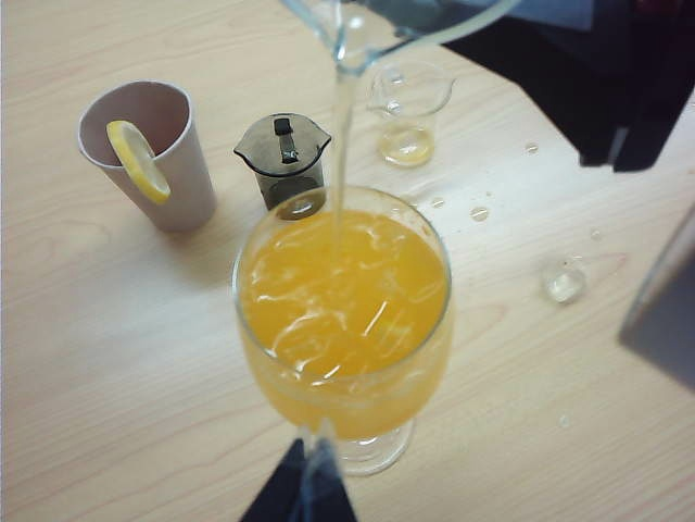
Prompt: Please report the distance between the lens and pixel (147, 126). Give it in centimetres. Reply in plain English.
Response: The camera is 35.9 centimeters from pixel (147, 126).

Prompt: Give me the direct distance from pixel (577, 244) to pixel (539, 335). Give it in centimetres. Reply in plain English.
Response: Looks like 8.4 centimeters.

Prompt: depth from camera for pixel (155, 280)
Give it in centimetres. Reply in plain English.
Response: Its depth is about 37.1 centimeters.

Prompt: Can you tell me which is farther away, pixel (7, 413) or pixel (57, 113)? Reply in plain English.
Response: The farther one is pixel (57, 113).

Prompt: Given pixel (577, 244) and pixel (417, 477), return the one closer to the camera. Reply in plain English.
Response: I'd say pixel (417, 477).

Prompt: So how far away from us is pixel (539, 335) in this picture, in centimetres? Reply in plain English.
Response: Roughly 34.3 centimeters.

